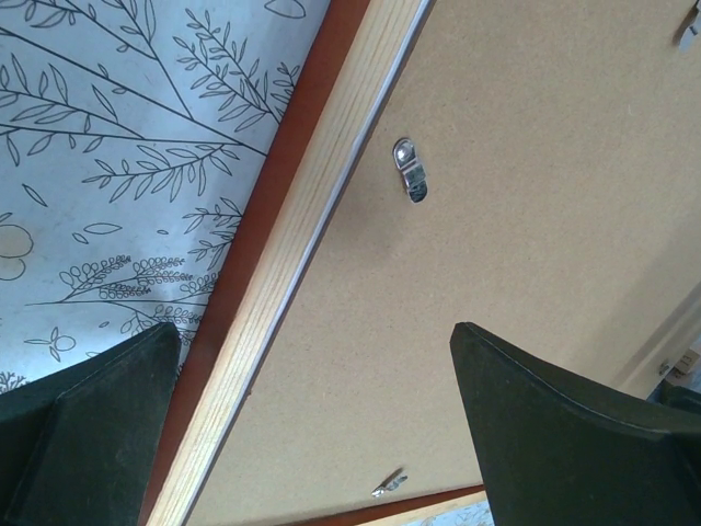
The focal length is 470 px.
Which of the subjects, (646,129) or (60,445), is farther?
(646,129)

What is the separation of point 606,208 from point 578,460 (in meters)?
0.201

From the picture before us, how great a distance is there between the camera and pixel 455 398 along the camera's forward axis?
0.269 meters

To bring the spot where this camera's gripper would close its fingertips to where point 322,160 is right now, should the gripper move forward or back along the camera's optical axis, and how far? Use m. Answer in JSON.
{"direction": "back", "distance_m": 0.019}

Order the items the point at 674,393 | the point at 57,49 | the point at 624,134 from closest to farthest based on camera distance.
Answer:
the point at 57,49
the point at 624,134
the point at 674,393

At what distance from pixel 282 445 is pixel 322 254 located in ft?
0.315

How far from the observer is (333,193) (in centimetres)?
14.0

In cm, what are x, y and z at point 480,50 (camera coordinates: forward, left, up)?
(15.1, -4.1, 6.7)

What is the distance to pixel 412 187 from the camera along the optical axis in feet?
0.544

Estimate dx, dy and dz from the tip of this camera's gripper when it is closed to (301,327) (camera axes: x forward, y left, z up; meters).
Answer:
(0.023, 0.007, -0.003)

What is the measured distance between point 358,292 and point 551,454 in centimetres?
10.0

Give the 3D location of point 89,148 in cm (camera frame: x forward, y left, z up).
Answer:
(11.3, 6.5, 2.8)

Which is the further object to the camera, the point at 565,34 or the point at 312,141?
the point at 565,34

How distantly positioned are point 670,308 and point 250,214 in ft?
1.233

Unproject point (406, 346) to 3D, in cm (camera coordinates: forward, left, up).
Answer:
(21.6, -2.5, -3.8)

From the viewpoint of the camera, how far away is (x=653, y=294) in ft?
1.134

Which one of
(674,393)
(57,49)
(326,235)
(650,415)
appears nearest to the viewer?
(650,415)

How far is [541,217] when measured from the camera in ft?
0.721

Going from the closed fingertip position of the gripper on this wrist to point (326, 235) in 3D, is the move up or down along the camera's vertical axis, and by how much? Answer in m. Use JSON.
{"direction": "up", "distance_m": 0.030}

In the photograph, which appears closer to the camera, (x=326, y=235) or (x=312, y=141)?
(x=312, y=141)

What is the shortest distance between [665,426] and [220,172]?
0.382 feet

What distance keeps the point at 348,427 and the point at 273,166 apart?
14.1 cm

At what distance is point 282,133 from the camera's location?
0.135 m

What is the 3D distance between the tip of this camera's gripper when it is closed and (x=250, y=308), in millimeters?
22

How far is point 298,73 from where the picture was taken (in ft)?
0.434

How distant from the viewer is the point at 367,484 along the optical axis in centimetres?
26.9

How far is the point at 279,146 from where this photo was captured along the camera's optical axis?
5.32 inches
